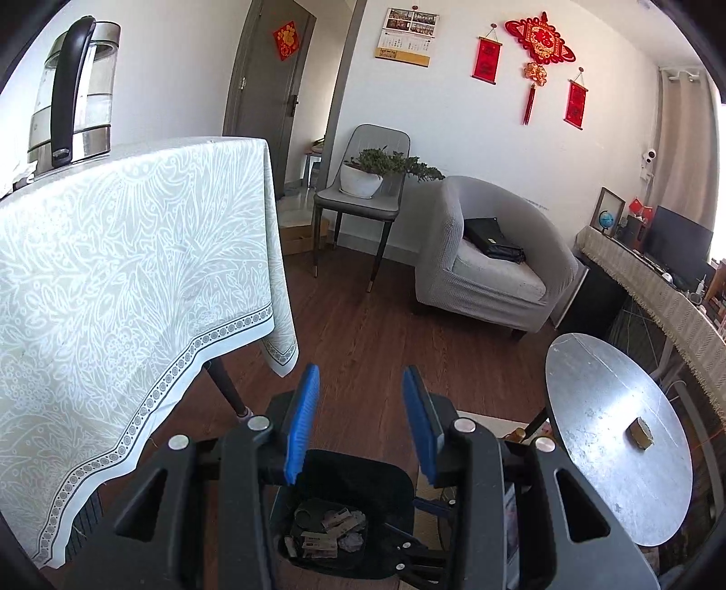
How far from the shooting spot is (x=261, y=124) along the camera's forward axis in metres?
1.88

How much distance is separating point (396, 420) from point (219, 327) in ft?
2.19

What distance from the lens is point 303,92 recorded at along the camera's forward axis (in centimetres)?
213.9

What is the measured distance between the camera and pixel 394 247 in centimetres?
177.8

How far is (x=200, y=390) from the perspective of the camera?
75.4cm

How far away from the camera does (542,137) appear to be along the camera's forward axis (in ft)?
3.92

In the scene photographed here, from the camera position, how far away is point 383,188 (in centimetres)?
148.3

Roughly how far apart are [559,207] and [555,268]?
67.2cm

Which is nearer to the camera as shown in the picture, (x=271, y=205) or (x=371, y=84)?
(x=271, y=205)

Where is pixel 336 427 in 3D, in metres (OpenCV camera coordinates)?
(-0.072, 0.378, 0.770)

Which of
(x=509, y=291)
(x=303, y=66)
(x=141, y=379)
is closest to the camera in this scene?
(x=141, y=379)

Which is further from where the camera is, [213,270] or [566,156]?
[566,156]

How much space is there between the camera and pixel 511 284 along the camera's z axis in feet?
3.56

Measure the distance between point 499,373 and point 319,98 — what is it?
301.1 centimetres

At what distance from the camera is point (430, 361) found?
3.573 ft

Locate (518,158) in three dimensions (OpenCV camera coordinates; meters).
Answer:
(0.944, -0.852, 1.313)

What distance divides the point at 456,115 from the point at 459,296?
1.06 m

